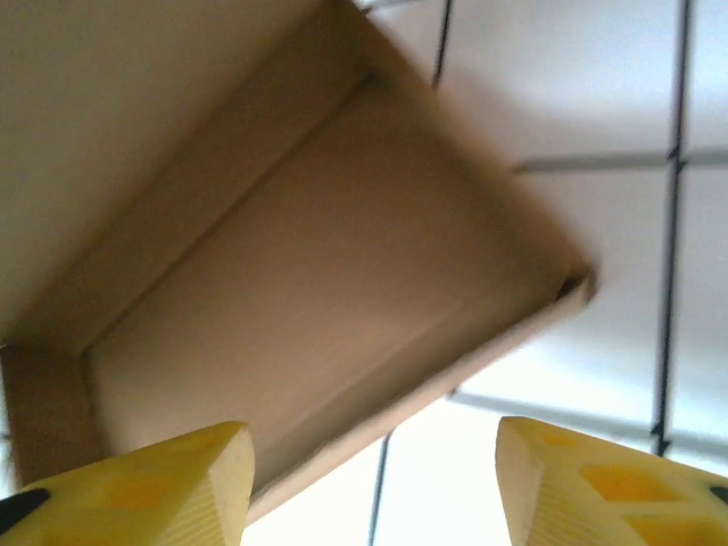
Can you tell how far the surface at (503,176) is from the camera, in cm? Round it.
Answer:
19 cm
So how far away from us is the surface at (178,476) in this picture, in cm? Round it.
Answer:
7 cm
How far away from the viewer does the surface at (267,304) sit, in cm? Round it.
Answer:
23 cm
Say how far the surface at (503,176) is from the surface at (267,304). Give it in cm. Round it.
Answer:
13 cm
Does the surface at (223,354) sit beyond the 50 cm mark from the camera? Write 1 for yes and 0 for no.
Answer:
0
